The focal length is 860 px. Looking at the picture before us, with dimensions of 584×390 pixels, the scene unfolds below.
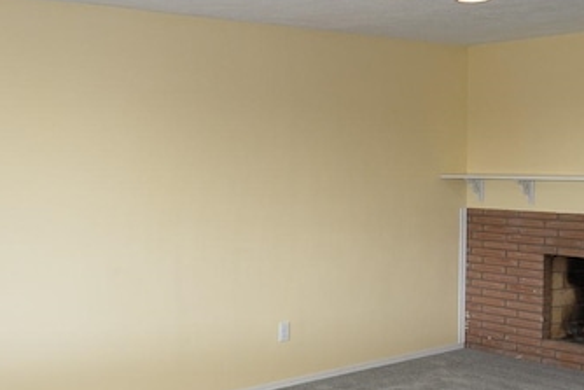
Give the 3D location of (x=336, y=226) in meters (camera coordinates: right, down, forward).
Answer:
(0.28, 0.20, 5.30)

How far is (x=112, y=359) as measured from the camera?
4353mm

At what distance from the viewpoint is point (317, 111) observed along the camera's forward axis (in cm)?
518

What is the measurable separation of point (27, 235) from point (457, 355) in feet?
10.0

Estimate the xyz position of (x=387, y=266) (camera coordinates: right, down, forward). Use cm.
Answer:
(62, 47, 559)

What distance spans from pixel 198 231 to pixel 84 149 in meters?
0.78

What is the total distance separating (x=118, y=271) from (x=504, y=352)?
2.83 metres

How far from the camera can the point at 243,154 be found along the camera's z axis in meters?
4.84

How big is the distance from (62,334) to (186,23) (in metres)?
1.72

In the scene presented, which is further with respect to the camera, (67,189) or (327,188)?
(327,188)

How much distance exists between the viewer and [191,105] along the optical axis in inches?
181

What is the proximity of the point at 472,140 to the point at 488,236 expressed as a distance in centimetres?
69

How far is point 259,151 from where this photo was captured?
491cm

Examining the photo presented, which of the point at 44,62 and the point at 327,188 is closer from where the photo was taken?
the point at 44,62

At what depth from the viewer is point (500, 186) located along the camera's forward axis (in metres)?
5.86

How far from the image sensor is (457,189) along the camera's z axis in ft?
19.7

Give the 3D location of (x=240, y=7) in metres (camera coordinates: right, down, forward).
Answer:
(-0.26, -0.93, 4.35)

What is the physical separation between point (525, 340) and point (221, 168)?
2.43 metres

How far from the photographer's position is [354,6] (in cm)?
431

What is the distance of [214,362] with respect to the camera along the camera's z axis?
475 cm
